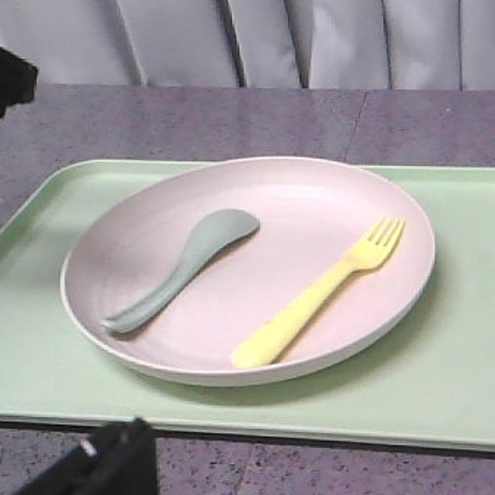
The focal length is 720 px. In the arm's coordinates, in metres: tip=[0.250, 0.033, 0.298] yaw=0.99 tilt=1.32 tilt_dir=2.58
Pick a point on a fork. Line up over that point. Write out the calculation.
Fork: at (367, 254)
Spot straight below the gripper: below the image
Gap right in the image ≈ -0.010 m
Gap up in the image ≈ 0.315 m
Image right, in the arm's axes = (cos(yaw), sin(yaw)) = (cos(0.99), sin(0.99)) = (0.549, 0.836)
Image up, in the arm's axes = (-sin(yaw), cos(yaw)) = (-0.836, 0.549)
Move = gap right × image right + gap up × image up = -0.010 × (0.549, 0.836) + 0.315 × (-0.836, 0.549) = (-0.269, 0.165) m
New position = tip + move = (0.250, 0.033) + (-0.269, 0.165) = (-0.019, 0.198) m
Distance to move = √((-0.269)² + 0.165²) = 0.316 m
Lined up to begin with (within 0.02 m)? 0.316 ≥ 0.02, so no
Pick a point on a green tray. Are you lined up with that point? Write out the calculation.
Green tray: at (472, 372)
Spot straight below the gripper: below the image
Gap right in the image ≈ 0.045 m
Gap up in the image ≈ 0.211 m
Image right, in the arm's axes = (cos(yaw), sin(yaw)) = (cos(0.99), sin(0.99)) = (0.549, 0.836)
Image up, in the arm's axes = (-sin(yaw), cos(yaw)) = (-0.836, 0.549)
Move = gap right × image right + gap up × image up = 0.045 × (0.549, 0.836) + 0.211 × (-0.836, 0.549) = (-0.152, 0.153) m
New position = tip + move = (0.250, 0.033) + (-0.152, 0.153) = (0.098, 0.186) m
Distance to move = √((-0.152)² + 0.153²) = 0.216 m
Lined up (within 0.02 m)? 0.216 ≥ 0.02, so no
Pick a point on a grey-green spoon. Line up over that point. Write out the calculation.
Grey-green spoon: at (221, 228)
Spot straight below the gripper: below the image
Gap right in the image ≈ -0.108 m
Gap up in the image ≈ 0.340 m
Image right, in the arm's axes = (cos(yaw), sin(yaw)) = (cos(0.99), sin(0.99)) = (0.549, 0.836)
Image up, in the arm's axes = (-sin(yaw), cos(yaw)) = (-0.836, 0.549)
Move = gap right × image right + gap up × image up = -0.108 × (0.549, 0.836) + 0.340 × (-0.836, 0.549) = (-0.344, 0.096) m
New position = tip + move = (0.250, 0.033) + (-0.344, 0.096) = (-0.094, 0.129) m
Distance to move = √((-0.344)² + 0.096²) = 0.357 m
Lined up to begin with (within 0.02 m)? 0.357 ≥ 0.02, so no
